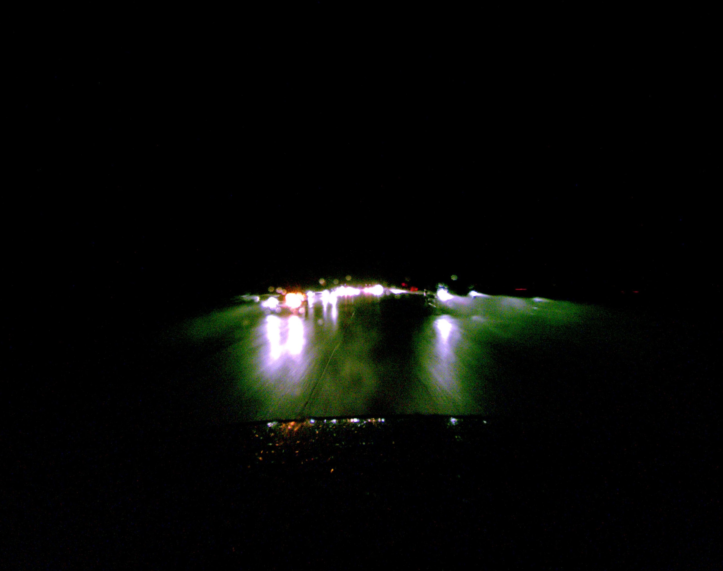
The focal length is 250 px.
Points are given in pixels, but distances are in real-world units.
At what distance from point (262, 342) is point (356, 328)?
3713 millimetres

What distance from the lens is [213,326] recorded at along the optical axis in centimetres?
1215

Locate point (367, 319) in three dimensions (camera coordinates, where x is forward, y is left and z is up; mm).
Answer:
(13015, -229, -1590)

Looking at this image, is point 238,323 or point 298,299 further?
point 298,299

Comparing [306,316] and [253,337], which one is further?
[306,316]

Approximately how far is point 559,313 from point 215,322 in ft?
53.3

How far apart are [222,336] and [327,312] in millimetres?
8403

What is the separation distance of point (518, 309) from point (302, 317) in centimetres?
1145

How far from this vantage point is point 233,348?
24.9ft

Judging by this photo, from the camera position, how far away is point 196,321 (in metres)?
14.0

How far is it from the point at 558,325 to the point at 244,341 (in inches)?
450

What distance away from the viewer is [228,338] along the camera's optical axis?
9172 mm

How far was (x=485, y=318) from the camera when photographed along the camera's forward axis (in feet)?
39.2

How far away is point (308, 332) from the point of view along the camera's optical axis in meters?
9.88

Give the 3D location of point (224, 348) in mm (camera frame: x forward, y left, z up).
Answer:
(7491, 4079, -1765)

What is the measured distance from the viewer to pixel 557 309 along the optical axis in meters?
10.2

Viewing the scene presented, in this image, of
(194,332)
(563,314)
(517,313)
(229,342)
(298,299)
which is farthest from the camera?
(298,299)

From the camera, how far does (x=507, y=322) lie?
10.4 m

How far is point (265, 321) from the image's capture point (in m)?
13.4

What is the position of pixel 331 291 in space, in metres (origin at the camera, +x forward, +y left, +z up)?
(45.63, 5.62, -0.54)

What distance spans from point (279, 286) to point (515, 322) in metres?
58.5

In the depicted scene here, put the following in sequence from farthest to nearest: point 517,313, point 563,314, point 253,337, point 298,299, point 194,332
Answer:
point 298,299 > point 517,313 > point 194,332 > point 563,314 > point 253,337

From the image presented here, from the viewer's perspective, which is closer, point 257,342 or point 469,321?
point 257,342
